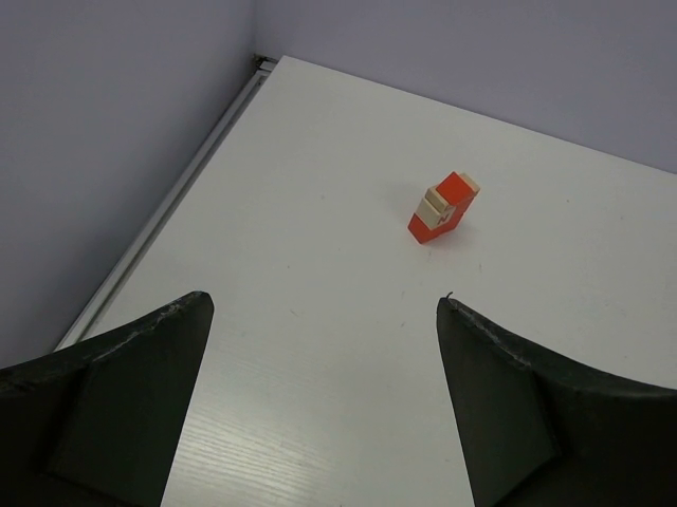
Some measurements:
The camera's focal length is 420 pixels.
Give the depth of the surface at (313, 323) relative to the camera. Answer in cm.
About 43.1 cm.
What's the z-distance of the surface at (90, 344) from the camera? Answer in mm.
About 94 mm.
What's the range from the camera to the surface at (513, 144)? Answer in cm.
About 65.0 cm.
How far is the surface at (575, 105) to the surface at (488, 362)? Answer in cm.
About 67.9 cm.
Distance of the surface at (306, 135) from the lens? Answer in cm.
About 58.9 cm.
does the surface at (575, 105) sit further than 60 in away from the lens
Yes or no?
No.
